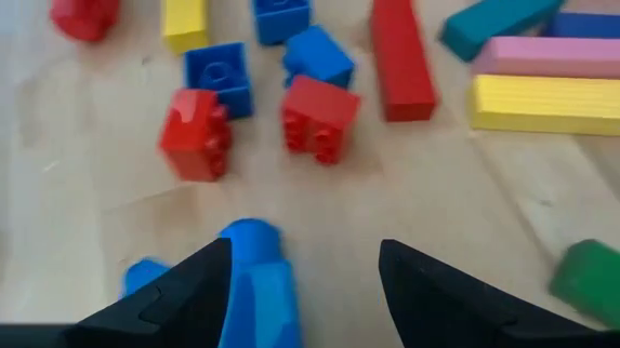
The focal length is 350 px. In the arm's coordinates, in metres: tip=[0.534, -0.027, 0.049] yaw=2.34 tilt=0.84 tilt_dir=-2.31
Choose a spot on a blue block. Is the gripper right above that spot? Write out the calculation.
Blue block: pixel (258, 297)
Going straight down, the gripper lands at: (308, 293)
Error right in the image ≈ -0.018 m
Error up in the image ≈ -0.008 m
Image right, in the arm's axes = (cos(yaw), sin(yaw)) = (cos(2.34), sin(2.34)) = (-0.696, 0.718)
Image up, in the arm's axes = (-sin(yaw), cos(yaw)) = (-0.718, -0.696)
Move = error right × image right + error up × image up = -0.018 × (-0.696, 0.718) + (-0.008) × (-0.718, -0.696) = (0.018, -0.007) m
New position = tip + move = (0.534, -0.027) + (0.018, -0.007) = (0.552, -0.034) m
Length of the move = √(0.018² + (-0.007)²) = 0.019 m
Lined up (within 0.02 m)? 0.019 < 0.02, so yes
